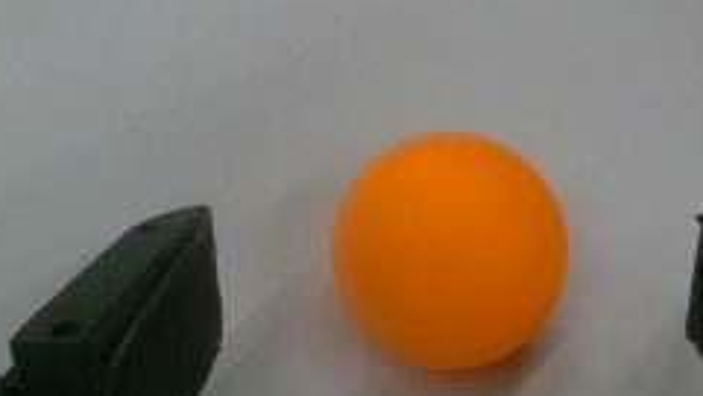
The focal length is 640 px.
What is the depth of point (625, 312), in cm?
12.9
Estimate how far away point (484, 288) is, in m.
0.095
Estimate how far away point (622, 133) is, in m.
0.158
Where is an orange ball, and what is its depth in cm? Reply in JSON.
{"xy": [449, 242], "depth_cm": 9.4}
